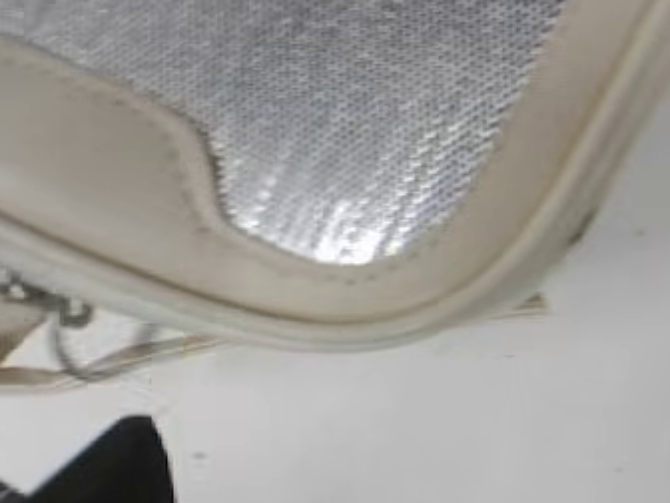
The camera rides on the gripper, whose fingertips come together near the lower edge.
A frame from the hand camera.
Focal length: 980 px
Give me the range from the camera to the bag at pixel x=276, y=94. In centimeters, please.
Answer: 15.5
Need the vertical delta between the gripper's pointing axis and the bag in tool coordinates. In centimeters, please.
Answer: up by 3.7
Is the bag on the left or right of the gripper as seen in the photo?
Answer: left
